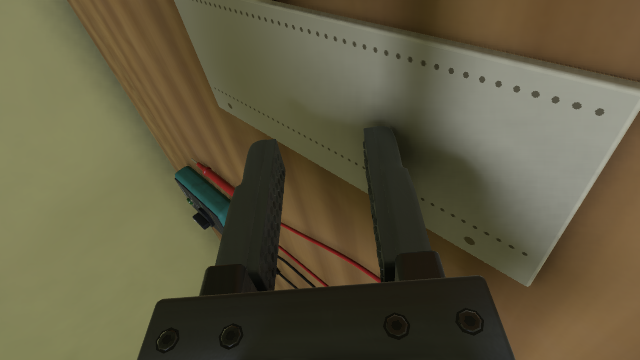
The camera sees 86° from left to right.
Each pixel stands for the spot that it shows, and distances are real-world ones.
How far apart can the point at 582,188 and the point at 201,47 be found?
0.192 m

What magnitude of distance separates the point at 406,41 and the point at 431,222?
0.242 feet

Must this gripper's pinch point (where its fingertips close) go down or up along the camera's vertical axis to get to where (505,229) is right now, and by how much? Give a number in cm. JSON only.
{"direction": "down", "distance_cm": 2.8}

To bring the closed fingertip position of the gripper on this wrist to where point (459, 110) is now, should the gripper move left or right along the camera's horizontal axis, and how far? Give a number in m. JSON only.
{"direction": "right", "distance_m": 0.039}

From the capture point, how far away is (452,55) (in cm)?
8.8

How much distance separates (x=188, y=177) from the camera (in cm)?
44.3

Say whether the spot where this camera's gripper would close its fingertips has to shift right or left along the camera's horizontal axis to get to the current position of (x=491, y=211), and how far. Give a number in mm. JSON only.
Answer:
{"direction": "right", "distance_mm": 55}

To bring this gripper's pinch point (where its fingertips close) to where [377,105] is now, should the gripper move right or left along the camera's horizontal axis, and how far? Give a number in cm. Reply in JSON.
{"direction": "right", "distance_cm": 1.9}

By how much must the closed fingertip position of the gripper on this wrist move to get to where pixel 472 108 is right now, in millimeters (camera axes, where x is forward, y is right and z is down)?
(-36, 41, -8)

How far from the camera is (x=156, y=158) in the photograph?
58.1 cm

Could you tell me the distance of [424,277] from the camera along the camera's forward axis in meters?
0.077

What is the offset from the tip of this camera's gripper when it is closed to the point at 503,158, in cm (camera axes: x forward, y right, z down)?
(-3.4, 5.1, 0.5)

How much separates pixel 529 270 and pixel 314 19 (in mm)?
112

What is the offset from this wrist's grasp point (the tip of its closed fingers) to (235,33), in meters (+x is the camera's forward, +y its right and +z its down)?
(0.031, -0.041, -0.057)

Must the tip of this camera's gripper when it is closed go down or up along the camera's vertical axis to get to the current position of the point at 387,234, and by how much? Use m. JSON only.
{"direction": "down", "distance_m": 0.026}

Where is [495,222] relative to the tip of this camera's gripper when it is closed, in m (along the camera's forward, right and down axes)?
(-0.017, 0.057, 0.026)

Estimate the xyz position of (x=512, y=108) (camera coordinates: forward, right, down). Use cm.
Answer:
(8.5, 4.8, -1.8)

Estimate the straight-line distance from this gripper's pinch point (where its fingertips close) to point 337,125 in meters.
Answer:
0.021

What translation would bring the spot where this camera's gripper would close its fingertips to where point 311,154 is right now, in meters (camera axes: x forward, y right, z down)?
(0.049, -0.005, -0.002)

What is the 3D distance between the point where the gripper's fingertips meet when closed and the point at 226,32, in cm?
8.4
